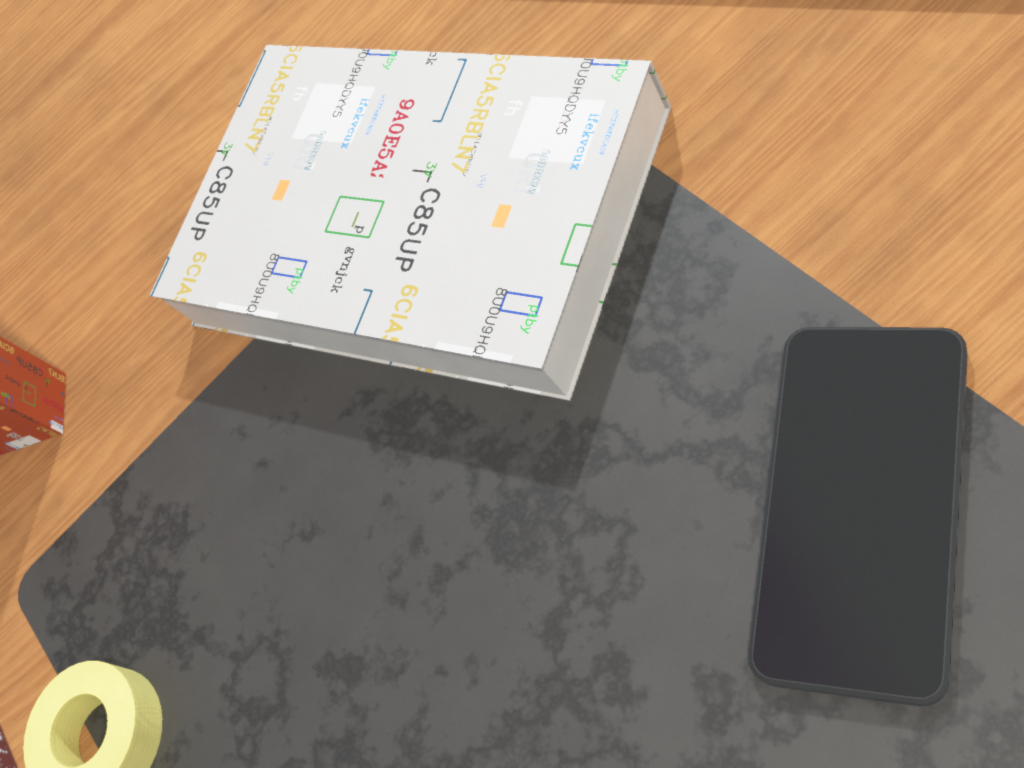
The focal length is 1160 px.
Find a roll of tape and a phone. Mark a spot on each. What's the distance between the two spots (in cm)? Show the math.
Roll of tape: at (74, 707), depth ≈ 53.2 cm
Phone: at (863, 515), depth ≈ 43.2 cm
Gap across the image ≈ 34.7 cm
Depth gap = 53.2 - 43.2 = 10.0 cm
Straight-line distance = √(gap across the image² + depth gap²) = √(34.7² + 10.0²) = 36.1 cm
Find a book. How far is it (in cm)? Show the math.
Location: (422, 209)
Edge pixels: (378, 362), (439, 52)
Size in pixels = √((439 - 378)² + (362 - 52)²) = 316 px
Physical size ≈ 15.8 cm
Distance from the camera = focal length · physical size / size in pixels = 1160 · 15.8 / 316 = 58.0 cm
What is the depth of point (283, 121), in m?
0.60
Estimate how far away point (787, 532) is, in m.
0.44
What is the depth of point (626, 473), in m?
0.48
